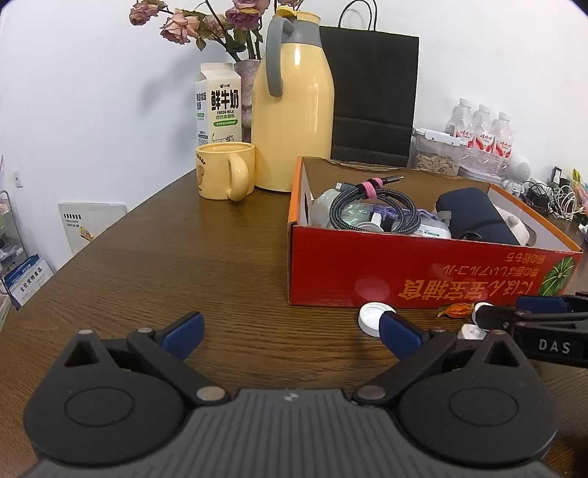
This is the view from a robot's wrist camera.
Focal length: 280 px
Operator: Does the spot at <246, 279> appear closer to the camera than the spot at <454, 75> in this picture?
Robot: Yes
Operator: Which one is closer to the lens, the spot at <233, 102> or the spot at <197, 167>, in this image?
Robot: Comparing the spot at <233, 102> with the spot at <197, 167>, the nearer to the camera is the spot at <197, 167>.
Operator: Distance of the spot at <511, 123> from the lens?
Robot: The spot at <511, 123> sits 51.0 cm from the camera.
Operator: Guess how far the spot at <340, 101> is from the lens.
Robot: The spot at <340, 101> lies at roughly 49.5 cm from the camera.
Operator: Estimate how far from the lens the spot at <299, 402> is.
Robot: Looking through the camera, the spot at <299, 402> is about 5.6 cm away.
